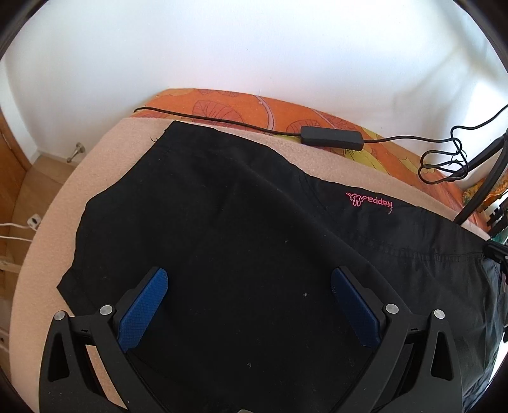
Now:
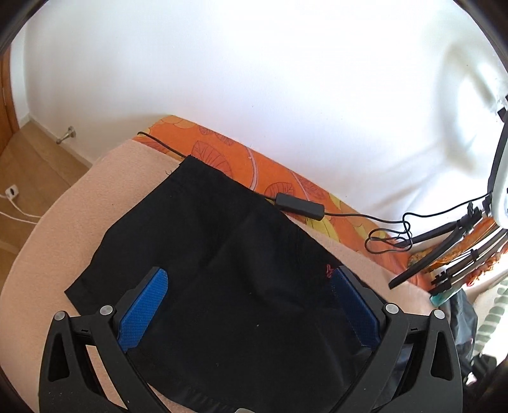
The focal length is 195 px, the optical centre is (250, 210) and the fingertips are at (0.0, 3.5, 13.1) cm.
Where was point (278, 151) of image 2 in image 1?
[290, 92]
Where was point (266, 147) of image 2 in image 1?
[276, 90]
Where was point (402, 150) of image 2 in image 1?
[423, 60]
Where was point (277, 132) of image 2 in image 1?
[282, 69]
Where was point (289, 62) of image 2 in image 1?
out of view
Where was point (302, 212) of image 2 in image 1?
[337, 143]
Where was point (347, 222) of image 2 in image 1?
[391, 155]
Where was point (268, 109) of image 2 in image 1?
[264, 47]
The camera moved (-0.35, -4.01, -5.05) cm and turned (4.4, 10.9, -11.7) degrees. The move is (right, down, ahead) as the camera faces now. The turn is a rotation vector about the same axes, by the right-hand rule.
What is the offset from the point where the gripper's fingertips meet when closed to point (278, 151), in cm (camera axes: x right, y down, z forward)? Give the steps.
In image 1: (290, 92)
Lens distortion: too large to triangulate
Estimated depth ≈ 28.9 cm
Right of the camera ≈ 4.3 cm
Down from the camera ≈ -9.1 cm
Offset = (right, down, depth) − fingertips = (4.3, -9.1, 28.9) − (0.0, 3.5, 13.1) = (4.3, -12.6, 15.8) cm
Between the fingers? no
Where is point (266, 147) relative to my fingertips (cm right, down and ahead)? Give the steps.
In image 1: (276, 90)
Lens distortion: too large to triangulate
Estimated depth ≈ 29.0 cm
Right of the camera ≈ 2.4 cm
Down from the camera ≈ -9.8 cm
Offset = (right, down, depth) − fingertips = (2.4, -9.8, 29.0) − (0.0, 3.5, 13.1) = (2.4, -13.3, 15.9) cm
Between the fingers? no
